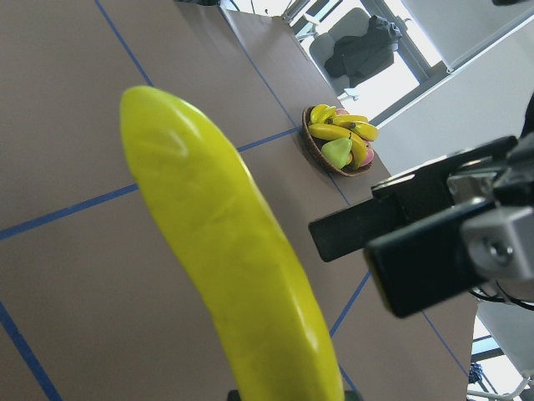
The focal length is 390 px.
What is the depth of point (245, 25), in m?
1.128
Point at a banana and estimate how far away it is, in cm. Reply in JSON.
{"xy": [214, 217], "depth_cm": 13.6}
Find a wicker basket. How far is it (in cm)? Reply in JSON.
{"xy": [314, 144], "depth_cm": 98.4}
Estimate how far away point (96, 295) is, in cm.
46.9
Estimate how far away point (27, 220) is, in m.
0.456
